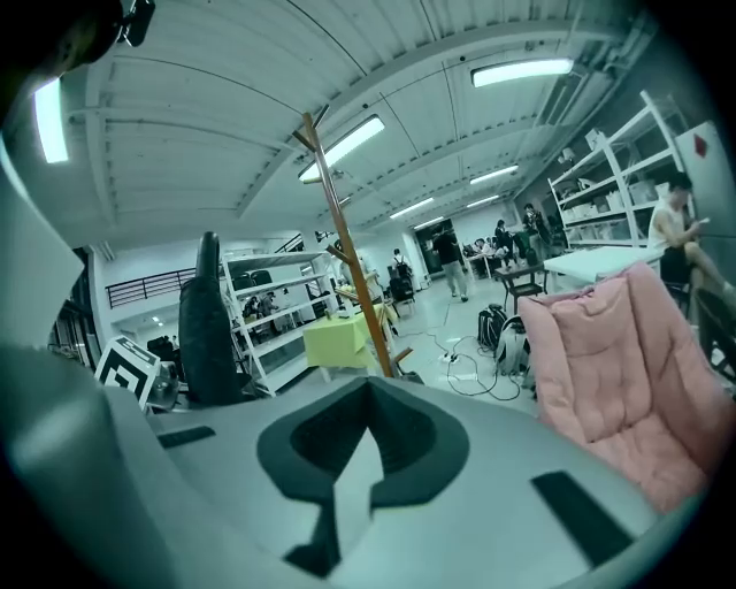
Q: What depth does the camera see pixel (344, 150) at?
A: 1.517 m
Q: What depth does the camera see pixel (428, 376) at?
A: 1.499 m
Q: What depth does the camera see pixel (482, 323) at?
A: 1.565 m
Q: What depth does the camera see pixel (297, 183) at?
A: 2.323 m
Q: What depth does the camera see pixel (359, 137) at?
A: 1.387 m
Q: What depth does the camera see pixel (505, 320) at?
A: 1.408 m
